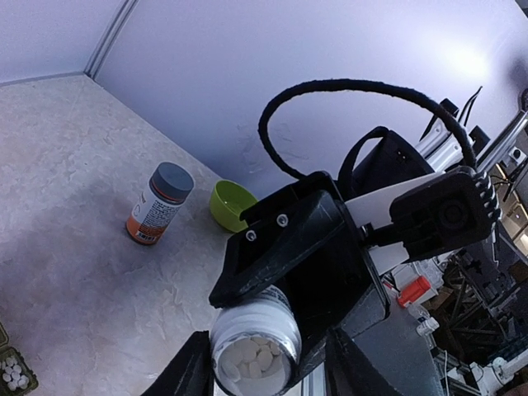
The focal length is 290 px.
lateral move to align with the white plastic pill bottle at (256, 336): Left by 0.4 centimeters.
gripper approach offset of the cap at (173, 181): 24.4 centimeters.
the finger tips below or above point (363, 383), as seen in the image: Above.
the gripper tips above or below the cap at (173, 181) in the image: Below.
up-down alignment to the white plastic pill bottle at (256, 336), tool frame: Up by 1.8 centimeters.
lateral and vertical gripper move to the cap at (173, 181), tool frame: Left by 10.7 centimeters / down by 4.1 centimeters.
